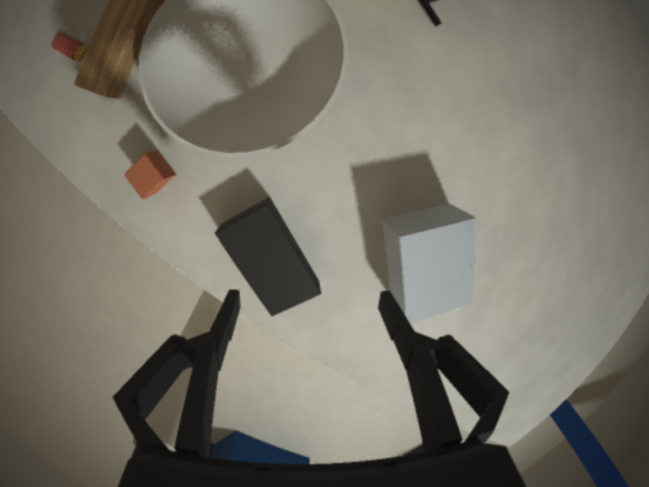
[request] camera to the block at (x=269, y=258) distance pls
(A) 593 mm
(B) 951 mm
(C) 369 mm
(D) 230 mm
[reply] (D) 230 mm
[request] When you look at this photo, can you tell me which of the two, the box at (x=431, y=260) or the surface at (x=35, y=298), is positioned farther away from the camera that took it?
(A) the box at (x=431, y=260)
(B) the surface at (x=35, y=298)
[reply] (B) the surface at (x=35, y=298)
[request] Tell me how far into the scene the plug at (x=69, y=46) sits, measured from the camera.
(A) 86 mm
(B) 468 mm
(C) 152 mm
(D) 266 mm
[reply] (C) 152 mm
[request] What's the distance from my viewpoint to the bowl at (x=242, y=59)?
(A) 88 mm
(B) 413 mm
(C) 190 mm
(D) 895 mm
[reply] (C) 190 mm
[request] Check whether the distance from the camera to the cube at (x=149, y=174) exceeds 300 mm.
(A) No
(B) Yes
[reply] (A) No
[request] Say how much deeper the surface at (x=52, y=203) sits than the surface at (x=330, y=43).
(A) 599 mm
(B) 841 mm
[reply] (A) 599 mm
[request] I'm wondering how far the block at (x=269, y=258) is from the plug at (x=69, y=46).
(A) 134 mm
(B) 64 mm
(C) 281 mm
(D) 31 mm
[reply] (C) 281 mm
